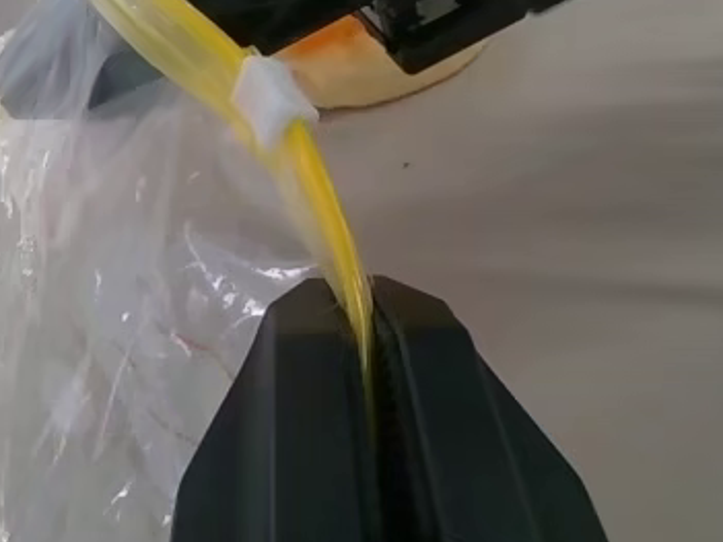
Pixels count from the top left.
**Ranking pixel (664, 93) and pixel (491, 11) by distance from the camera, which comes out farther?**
pixel (664, 93)

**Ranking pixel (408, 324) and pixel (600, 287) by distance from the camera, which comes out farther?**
pixel (600, 287)

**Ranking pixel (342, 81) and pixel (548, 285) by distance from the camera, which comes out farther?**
pixel (342, 81)

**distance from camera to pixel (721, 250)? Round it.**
20cm

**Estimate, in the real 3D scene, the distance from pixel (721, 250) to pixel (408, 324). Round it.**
14cm

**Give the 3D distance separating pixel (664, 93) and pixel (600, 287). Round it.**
8cm

